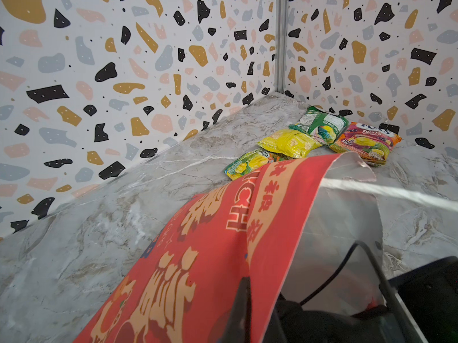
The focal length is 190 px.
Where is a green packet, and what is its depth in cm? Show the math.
Position in the image: (258, 157)
Edges: (224, 172), (276, 153)
Span in the image = sqrt((276 - 224)^2 + (172 - 153)^2) = 55 px
Actual span: about 13.5 cm
Depth = focal length * actual span / span in the image = 190 * 13.5 / 55 = 46.6 cm
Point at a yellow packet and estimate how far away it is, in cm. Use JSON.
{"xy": [288, 142], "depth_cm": 47.3}
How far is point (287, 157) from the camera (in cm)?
46.9
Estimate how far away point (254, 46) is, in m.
0.65
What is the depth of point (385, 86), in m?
0.56
